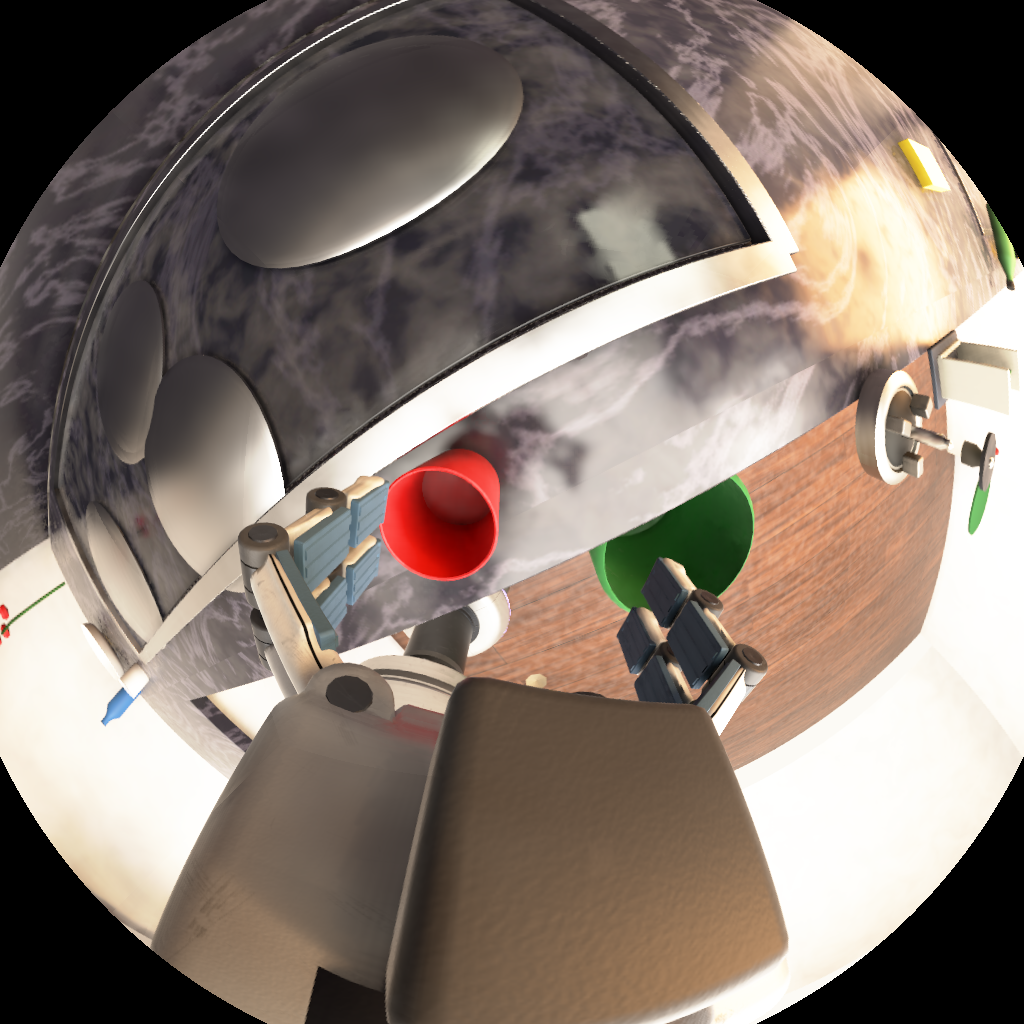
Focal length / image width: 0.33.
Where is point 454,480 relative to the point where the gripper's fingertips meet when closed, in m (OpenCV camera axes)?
(-0.045, -0.048, 0.109)

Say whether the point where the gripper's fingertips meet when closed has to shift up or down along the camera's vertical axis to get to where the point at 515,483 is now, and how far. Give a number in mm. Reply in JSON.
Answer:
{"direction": "up", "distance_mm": 47}

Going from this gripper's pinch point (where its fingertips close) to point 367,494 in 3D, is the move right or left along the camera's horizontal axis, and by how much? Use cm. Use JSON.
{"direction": "left", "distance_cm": 5.4}

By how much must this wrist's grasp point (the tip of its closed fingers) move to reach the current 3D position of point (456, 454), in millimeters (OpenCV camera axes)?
(-38, -63, 79)

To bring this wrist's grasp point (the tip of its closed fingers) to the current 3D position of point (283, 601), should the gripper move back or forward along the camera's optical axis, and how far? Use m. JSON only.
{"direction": "back", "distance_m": 0.088}

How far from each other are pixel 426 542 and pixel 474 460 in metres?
0.066

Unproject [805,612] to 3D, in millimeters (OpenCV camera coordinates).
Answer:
(1685, 577, 1393)

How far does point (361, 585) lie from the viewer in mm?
132

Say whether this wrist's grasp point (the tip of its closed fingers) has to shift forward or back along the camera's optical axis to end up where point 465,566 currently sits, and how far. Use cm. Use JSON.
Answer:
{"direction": "forward", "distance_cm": 6.4}

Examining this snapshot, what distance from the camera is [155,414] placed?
0.213 meters

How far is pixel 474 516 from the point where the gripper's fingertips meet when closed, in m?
0.125

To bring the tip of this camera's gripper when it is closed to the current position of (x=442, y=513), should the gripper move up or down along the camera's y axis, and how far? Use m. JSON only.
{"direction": "up", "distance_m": 0.023}

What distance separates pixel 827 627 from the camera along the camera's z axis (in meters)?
1.443

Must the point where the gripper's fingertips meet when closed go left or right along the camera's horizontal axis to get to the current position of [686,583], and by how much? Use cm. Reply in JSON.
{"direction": "right", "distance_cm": 6.8}

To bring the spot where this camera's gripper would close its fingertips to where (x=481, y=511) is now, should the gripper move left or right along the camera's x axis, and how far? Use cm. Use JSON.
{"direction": "left", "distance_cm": 2.5}

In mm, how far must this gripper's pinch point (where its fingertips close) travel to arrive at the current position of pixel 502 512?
130

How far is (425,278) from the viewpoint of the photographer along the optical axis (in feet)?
0.622

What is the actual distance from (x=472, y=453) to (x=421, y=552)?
0.080m

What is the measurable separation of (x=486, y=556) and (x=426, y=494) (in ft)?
0.298

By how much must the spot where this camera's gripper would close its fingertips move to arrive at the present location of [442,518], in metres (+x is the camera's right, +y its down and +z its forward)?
(-0.056, -0.019, 0.121)
